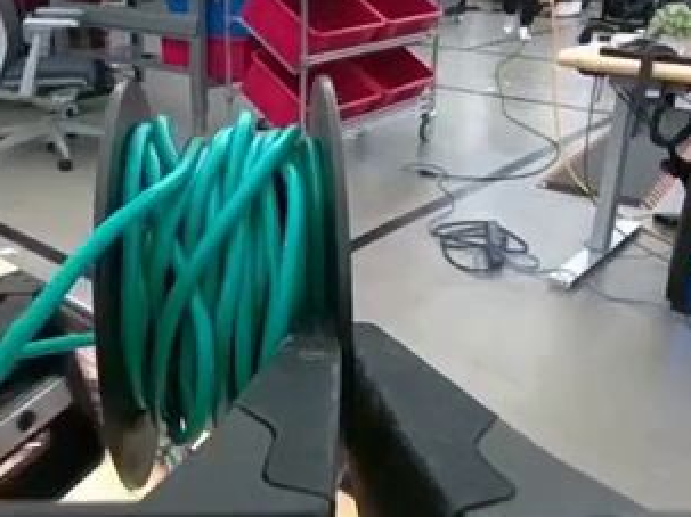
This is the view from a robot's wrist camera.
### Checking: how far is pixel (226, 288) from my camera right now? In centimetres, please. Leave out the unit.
10.4

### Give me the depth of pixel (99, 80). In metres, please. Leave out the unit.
4.002

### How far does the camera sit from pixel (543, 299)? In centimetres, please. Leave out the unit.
247.9

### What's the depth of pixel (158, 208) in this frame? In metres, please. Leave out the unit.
0.105

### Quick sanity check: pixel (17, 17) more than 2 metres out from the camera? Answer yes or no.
yes

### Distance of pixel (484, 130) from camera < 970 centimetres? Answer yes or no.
yes

